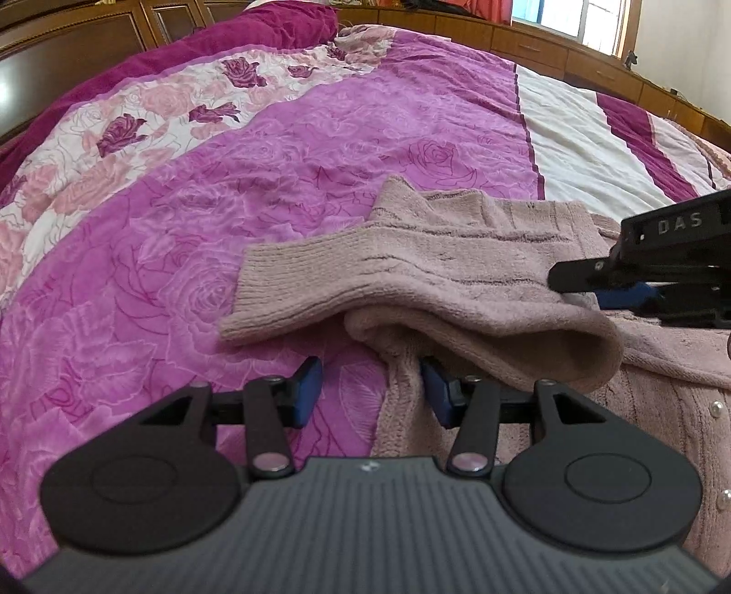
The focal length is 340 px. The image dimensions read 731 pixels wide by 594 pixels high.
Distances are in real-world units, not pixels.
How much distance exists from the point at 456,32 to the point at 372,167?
2.191 m

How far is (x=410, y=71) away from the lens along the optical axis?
0.774 metres

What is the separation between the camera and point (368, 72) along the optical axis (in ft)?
2.639

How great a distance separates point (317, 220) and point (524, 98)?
73.0 centimetres

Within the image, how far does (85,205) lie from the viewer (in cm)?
25.6

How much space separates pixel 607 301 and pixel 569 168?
365mm

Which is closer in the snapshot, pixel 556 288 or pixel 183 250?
pixel 556 288

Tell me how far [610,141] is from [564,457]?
0.790m

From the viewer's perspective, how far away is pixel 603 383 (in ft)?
0.428

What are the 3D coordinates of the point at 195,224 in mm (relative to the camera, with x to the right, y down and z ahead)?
(-143, -45, 248)

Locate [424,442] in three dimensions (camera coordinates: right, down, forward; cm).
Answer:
(2.4, 7.1, 13.4)

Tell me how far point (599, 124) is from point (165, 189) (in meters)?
0.957

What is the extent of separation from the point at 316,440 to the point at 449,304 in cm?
8.3

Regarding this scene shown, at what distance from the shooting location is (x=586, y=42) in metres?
1.861

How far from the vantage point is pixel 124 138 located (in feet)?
1.156

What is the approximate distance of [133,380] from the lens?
14.5cm

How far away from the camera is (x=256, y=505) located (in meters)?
0.046

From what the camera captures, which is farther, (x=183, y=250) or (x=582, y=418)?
(x=183, y=250)

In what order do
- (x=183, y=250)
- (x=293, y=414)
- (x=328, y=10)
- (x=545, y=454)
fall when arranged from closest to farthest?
(x=545, y=454) < (x=293, y=414) < (x=183, y=250) < (x=328, y=10)

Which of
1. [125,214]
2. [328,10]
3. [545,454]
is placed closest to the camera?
[545,454]

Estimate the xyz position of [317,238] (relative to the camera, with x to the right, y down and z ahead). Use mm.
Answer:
(-32, -25, 205)

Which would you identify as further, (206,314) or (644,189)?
(644,189)

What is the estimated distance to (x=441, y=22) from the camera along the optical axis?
1.756m
